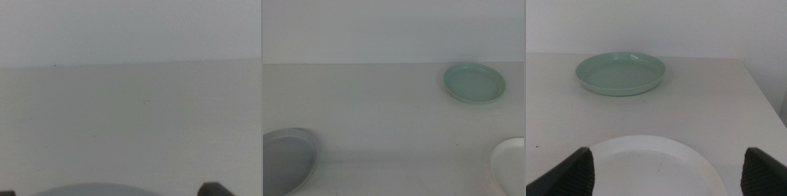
**Question:** Given the spot at x=220, y=57 and the spot at x=201, y=151, return the one closer to the camera.
**Answer:** the spot at x=201, y=151

**Question:** Given the spot at x=69, y=113 and the spot at x=9, y=81, return the one closer to the camera.
**Answer:** the spot at x=69, y=113

**Question:** Given the spot at x=86, y=10 and the spot at x=116, y=162, return the one closer to the camera.
**Answer:** the spot at x=116, y=162

**Question:** What's the distance from my viewpoint to the spot at x=112, y=6, in cm? A rough figure will do.
**Answer:** about 60 cm

